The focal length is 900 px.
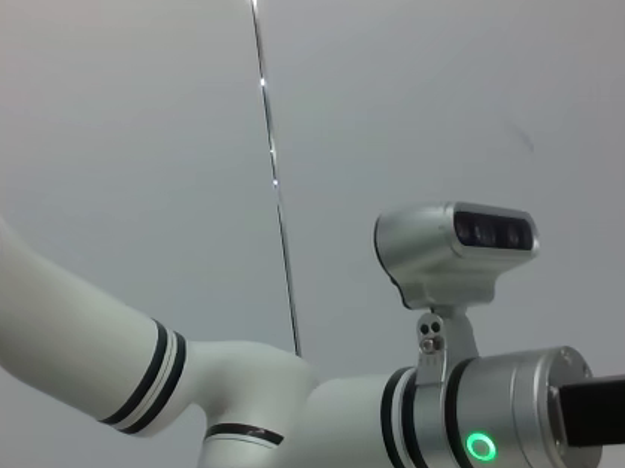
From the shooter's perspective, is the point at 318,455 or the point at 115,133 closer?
the point at 318,455

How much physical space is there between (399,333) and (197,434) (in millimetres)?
204

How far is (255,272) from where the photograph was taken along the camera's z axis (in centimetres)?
80.7

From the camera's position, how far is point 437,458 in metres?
0.429

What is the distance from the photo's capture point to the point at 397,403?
445 millimetres

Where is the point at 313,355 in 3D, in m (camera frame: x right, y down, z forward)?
(0.001, 0.110, 0.807)

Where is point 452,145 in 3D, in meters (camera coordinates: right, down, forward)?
(0.132, -0.084, 0.861)

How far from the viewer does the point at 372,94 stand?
855mm

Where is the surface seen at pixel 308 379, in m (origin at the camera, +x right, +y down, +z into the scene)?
(-0.002, 0.081, 0.497)

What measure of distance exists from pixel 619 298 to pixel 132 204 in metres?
0.466

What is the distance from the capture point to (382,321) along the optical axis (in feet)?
2.699

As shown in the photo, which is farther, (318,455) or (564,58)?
(564,58)

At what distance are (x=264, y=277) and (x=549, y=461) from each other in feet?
1.447

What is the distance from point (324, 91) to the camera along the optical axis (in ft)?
2.776

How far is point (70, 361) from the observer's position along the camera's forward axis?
17.16 inches

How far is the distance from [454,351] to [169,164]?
1.414ft

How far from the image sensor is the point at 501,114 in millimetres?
875

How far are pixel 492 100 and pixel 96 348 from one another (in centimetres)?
54.8

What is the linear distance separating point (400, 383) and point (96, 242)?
413mm

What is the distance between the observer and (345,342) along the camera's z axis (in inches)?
32.03
